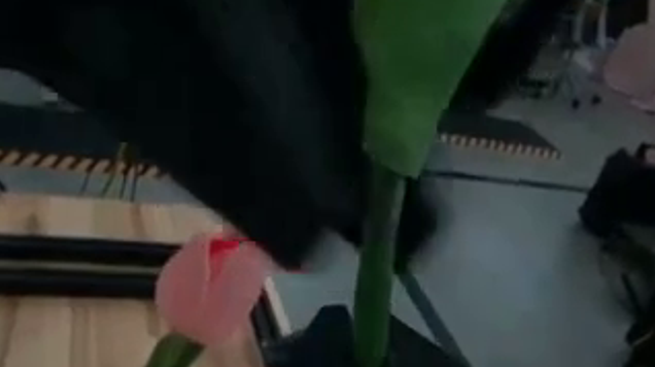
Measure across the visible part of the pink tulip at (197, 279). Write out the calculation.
Real span ≈ 3.1 cm
Opposite edges: (167, 264), (252, 306)
Span in pixels = √((252 - 167)² + (306 - 264)²) = 95 px
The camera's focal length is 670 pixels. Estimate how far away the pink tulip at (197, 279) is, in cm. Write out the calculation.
Distance from the camera = focal length · real span / span in pixels = 670 · 3.1 / 95 = 21.9 cm
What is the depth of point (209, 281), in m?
0.211
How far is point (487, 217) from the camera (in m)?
2.819
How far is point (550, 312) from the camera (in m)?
2.343
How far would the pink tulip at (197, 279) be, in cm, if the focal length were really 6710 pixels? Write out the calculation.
Distance from the camera = focal length · real span / span in pixels = 6710 · 3.1 / 95 = 219.0 cm
